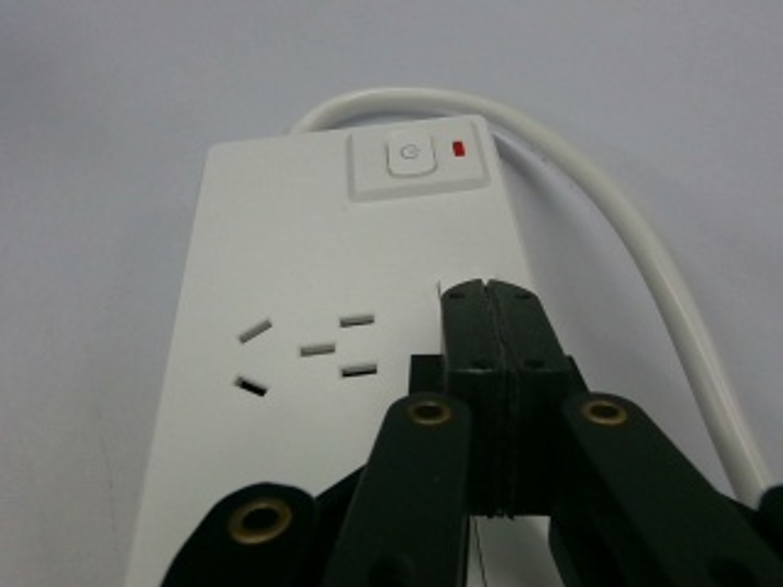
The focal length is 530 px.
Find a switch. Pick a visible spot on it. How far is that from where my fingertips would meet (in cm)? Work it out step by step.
Where the fingertips would meet: at (481, 324), depth ≈ 11.2 cm
Switch: at (409, 143), depth ≈ 15.0 cm
Ahead = object depth - fingertip depth = 15.0 - 11.2 = 3.8 cm
Right of the fingertips ≈ -1.7 cm
Down from the fingertips ≈ -4.9 cm
Total distance = sqrt(ahead^2 + right^2 + down^2) = sqrt(3.8^2 + (-1.7)^2 + (-4.9)^2) = 6.4 cm
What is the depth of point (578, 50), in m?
0.223
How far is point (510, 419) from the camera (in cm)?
7.5
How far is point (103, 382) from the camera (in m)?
0.141
